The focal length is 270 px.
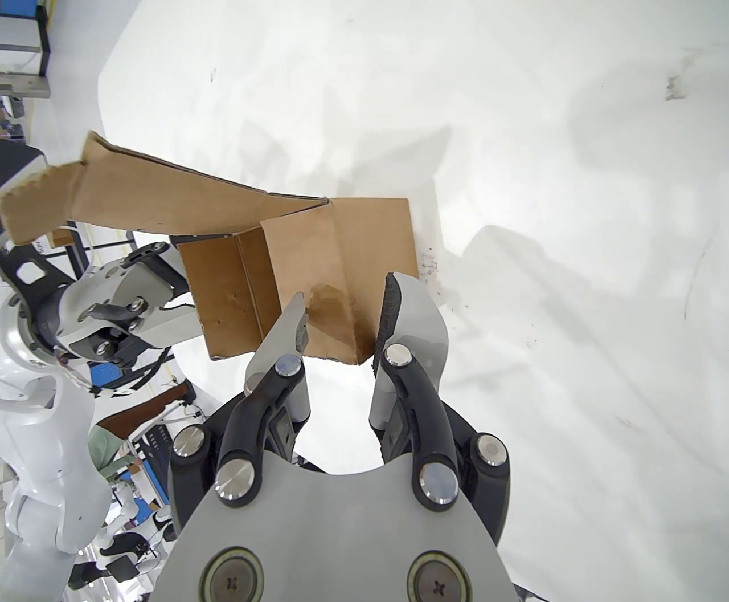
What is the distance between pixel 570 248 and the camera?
130 millimetres

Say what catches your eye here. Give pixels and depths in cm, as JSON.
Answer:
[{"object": "carton", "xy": [308, 257], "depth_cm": 12.4}]

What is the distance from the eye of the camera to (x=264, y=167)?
9.82 inches

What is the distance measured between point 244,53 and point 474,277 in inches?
10.27

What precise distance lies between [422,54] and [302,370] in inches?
6.93

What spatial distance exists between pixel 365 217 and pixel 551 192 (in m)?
0.094

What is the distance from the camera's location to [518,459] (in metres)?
0.183

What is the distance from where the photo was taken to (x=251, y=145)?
25.0cm

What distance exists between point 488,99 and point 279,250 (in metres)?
0.132

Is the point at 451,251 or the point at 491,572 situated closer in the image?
the point at 491,572

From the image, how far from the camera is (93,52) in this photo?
1.882m

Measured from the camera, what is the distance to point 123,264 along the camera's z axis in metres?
0.190

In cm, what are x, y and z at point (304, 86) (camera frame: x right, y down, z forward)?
(-3.3, -15.2, 19.5)

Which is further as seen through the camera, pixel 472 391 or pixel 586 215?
pixel 472 391

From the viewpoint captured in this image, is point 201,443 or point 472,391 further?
point 472,391

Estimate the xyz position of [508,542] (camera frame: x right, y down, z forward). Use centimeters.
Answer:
(13.6, 21.1, 20.9)

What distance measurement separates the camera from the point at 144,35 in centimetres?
30.4

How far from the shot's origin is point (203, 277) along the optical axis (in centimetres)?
16.3
